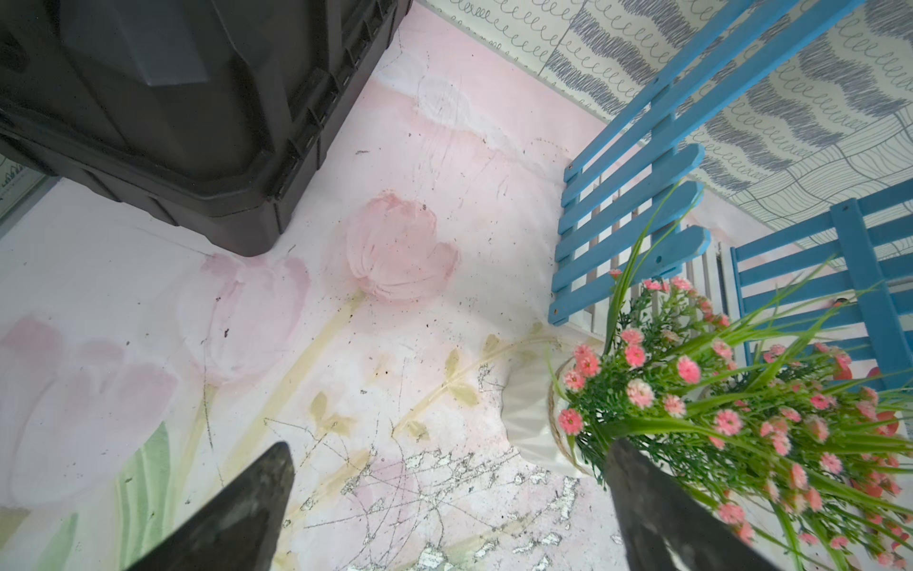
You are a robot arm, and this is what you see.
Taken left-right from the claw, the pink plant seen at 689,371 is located ten centimetres right.
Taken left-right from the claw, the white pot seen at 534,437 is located six centimetres right.
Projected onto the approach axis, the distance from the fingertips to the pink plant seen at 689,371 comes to four centimetres.
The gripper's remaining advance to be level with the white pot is eleven centimetres.
